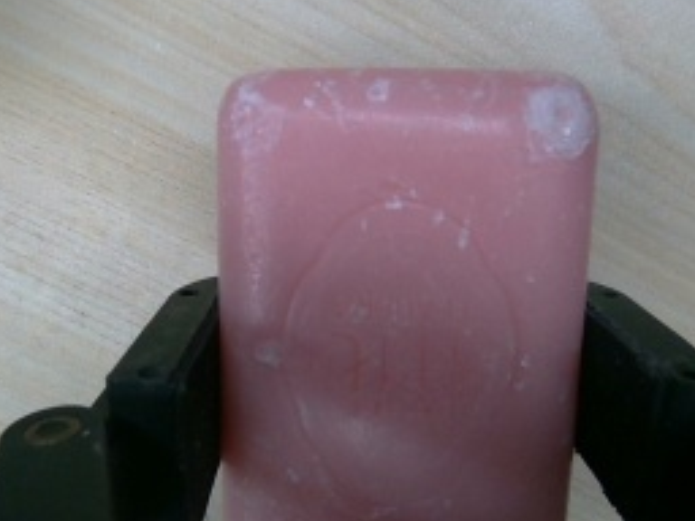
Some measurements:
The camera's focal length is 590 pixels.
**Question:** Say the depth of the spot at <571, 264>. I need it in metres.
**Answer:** About 0.077 m.

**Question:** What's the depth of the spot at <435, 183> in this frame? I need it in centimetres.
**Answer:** About 7.6 cm.

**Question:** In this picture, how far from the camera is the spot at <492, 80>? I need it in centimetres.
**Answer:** About 7.6 cm.

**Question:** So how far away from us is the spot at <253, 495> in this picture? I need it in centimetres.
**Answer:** About 8.5 cm.

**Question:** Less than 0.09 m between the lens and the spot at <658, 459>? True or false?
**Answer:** True.

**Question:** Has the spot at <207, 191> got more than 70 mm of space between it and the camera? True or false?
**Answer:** True.

